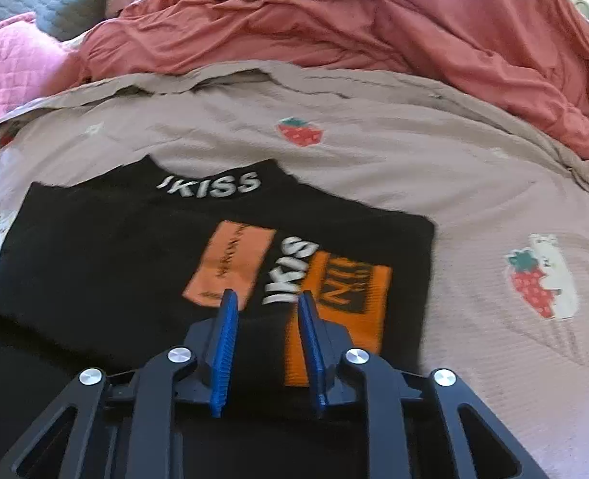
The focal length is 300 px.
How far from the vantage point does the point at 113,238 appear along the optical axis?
0.20m

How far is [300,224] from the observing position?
0.22 metres

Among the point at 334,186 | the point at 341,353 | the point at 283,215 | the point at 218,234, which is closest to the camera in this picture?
the point at 341,353

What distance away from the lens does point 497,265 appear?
209 millimetres

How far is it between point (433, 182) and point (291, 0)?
0.37 m

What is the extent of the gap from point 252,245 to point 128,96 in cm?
40.9

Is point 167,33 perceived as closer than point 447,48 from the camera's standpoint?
No

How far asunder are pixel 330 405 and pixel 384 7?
1.751 ft

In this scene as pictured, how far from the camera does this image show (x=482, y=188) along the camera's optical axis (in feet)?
0.89

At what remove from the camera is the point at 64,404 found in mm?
47

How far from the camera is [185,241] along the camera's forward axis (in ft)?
0.67

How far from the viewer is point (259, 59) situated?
16.99 inches

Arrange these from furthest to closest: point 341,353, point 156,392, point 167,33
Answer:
point 167,33
point 341,353
point 156,392

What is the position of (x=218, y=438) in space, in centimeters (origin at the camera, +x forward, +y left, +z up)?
(12.5, 3.7, -10.5)

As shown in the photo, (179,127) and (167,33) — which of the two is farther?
(167,33)

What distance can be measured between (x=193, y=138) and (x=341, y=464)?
333 millimetres

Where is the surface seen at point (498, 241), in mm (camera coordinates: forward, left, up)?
(225, -189, -4)

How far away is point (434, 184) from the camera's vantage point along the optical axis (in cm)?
27.3

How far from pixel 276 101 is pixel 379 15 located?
0.25 m

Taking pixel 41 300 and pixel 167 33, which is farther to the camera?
pixel 167 33

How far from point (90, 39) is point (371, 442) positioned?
846 millimetres

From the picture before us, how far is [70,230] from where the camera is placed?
19.2 cm

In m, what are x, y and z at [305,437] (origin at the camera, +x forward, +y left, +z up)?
(0.130, -0.008, -0.104)
